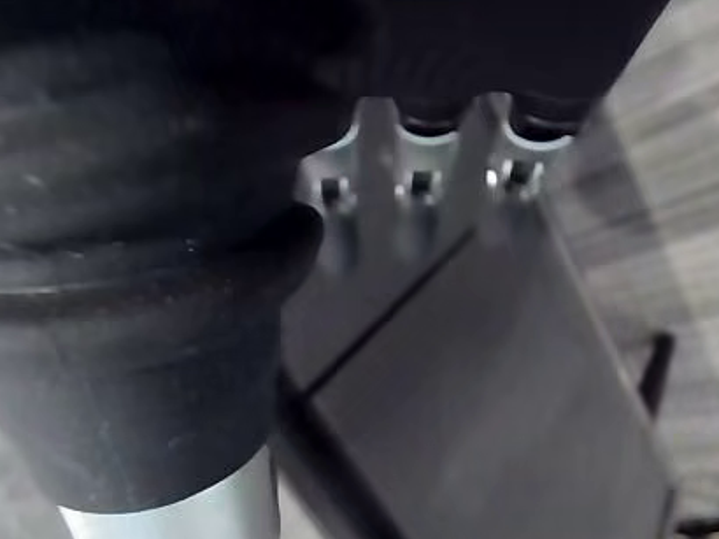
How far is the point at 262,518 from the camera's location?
7.6 centimetres

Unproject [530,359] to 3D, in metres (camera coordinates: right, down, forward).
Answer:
(0.133, 0.070, 0.404)

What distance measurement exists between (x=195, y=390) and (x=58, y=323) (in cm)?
1.6

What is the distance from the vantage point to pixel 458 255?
1.226 ft

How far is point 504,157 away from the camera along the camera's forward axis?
0.157 meters

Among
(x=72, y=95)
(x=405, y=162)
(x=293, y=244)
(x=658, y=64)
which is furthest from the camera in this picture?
(x=658, y=64)

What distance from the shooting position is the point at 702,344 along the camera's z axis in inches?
26.58

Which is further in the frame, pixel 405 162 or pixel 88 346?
pixel 405 162

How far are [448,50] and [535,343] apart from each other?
37.0 cm

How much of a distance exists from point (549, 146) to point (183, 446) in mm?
123

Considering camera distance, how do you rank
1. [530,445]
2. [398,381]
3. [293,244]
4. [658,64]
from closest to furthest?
[293,244] < [398,381] < [530,445] < [658,64]

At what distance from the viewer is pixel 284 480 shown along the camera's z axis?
0.245m

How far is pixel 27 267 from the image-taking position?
50mm

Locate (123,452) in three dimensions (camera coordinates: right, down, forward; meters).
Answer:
(-0.027, 0.021, 0.060)

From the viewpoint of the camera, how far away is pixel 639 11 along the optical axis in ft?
0.249

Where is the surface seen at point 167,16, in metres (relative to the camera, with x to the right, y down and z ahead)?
(-0.015, -0.020, 0.044)

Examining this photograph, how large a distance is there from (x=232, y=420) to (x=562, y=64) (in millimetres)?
71

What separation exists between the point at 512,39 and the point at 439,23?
12 millimetres

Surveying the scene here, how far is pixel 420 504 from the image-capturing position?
295 mm

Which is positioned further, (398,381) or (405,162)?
(398,381)

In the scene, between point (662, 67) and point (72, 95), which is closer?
point (72, 95)

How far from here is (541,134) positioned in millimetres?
137

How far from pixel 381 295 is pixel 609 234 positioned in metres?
0.476
